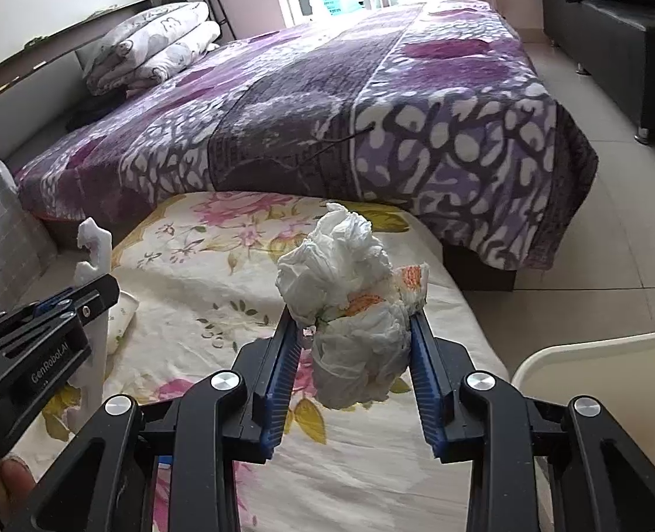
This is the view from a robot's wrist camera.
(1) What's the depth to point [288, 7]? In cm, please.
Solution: 214.5 centimetres
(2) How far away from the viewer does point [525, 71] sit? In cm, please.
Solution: 44.9 centimetres
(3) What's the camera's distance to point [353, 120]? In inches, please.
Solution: 18.4 inches
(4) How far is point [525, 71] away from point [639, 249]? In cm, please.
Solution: 45.3 centimetres
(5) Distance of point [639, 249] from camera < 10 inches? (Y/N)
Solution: N
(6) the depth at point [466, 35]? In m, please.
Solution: 0.656 metres
